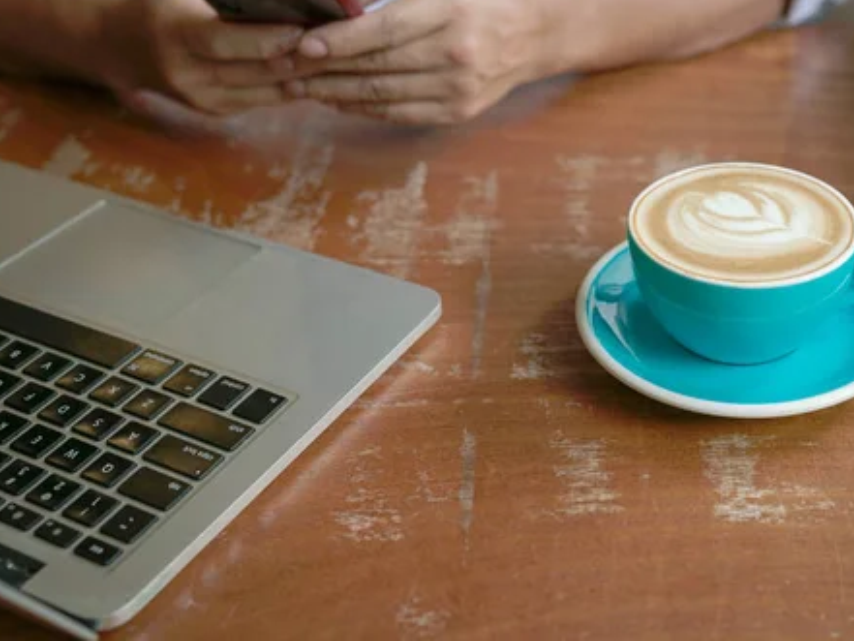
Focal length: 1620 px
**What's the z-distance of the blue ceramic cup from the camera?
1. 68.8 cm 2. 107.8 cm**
1

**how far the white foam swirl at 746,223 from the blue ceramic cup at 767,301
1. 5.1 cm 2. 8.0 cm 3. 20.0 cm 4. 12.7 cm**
1

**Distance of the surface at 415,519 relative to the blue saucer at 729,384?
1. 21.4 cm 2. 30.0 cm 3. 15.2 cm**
3

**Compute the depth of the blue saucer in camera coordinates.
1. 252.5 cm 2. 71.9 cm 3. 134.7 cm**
2

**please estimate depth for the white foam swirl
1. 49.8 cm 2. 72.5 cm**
2

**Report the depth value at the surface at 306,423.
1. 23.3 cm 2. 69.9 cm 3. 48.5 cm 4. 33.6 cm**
2

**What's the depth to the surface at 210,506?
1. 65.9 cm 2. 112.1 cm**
1

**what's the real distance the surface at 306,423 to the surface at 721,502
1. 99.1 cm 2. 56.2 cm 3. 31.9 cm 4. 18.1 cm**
4

